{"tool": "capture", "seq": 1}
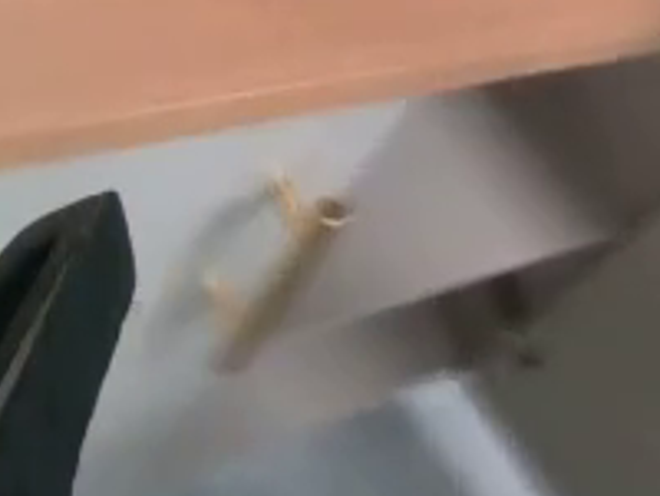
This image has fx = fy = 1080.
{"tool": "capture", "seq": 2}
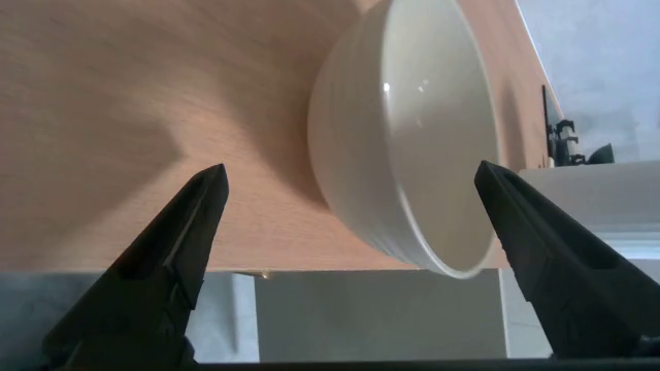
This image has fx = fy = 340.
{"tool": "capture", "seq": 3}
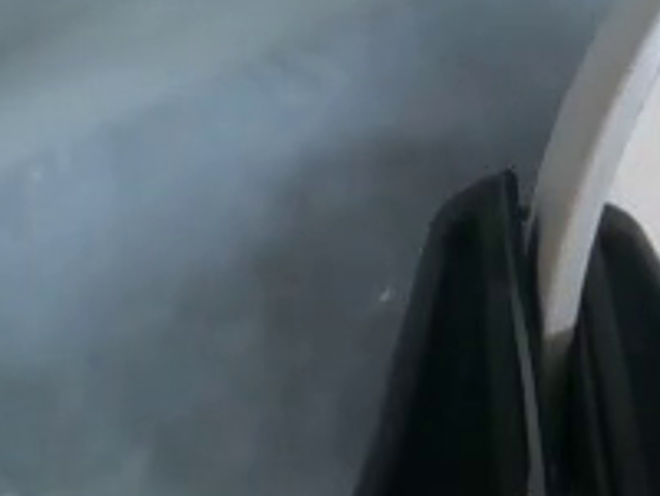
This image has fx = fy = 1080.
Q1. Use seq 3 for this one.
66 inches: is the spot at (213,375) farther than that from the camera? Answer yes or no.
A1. No.

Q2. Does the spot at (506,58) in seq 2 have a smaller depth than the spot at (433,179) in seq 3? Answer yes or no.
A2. Yes.

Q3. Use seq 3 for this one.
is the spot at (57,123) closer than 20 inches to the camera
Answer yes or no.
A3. No.

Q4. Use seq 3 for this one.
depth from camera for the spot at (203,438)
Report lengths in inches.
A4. 32.8 inches.

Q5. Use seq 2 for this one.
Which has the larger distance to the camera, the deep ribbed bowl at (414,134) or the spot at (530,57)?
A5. The spot at (530,57).

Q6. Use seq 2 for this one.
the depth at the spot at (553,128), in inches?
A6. 35.6 inches.

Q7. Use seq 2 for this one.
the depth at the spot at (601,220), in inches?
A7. 18.9 inches.

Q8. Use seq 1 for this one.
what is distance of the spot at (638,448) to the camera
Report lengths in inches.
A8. 35.0 inches.

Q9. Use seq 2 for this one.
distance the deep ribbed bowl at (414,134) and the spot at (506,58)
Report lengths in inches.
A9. 17.2 inches.

